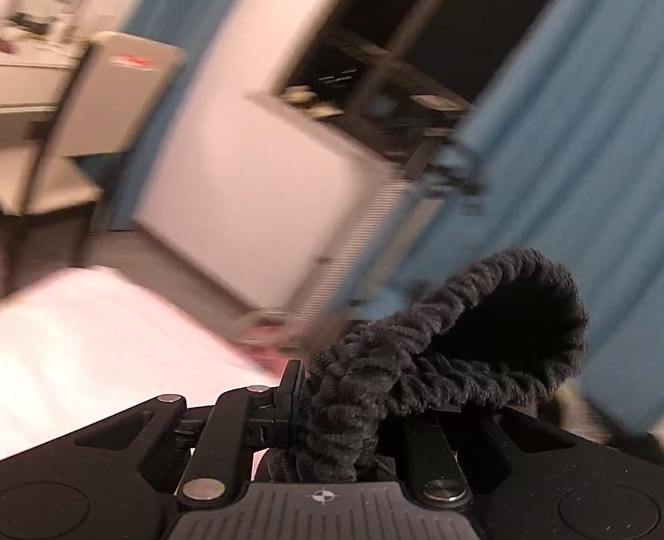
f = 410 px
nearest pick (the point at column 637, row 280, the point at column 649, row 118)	the point at column 649, row 118
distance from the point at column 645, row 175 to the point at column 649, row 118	0.217 metres
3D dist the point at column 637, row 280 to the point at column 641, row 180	0.397 metres
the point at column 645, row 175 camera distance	1.163 metres
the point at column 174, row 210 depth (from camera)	1.649 metres
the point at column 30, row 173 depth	0.737 metres
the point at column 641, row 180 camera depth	1.175 metres
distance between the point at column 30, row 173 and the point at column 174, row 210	0.913 metres
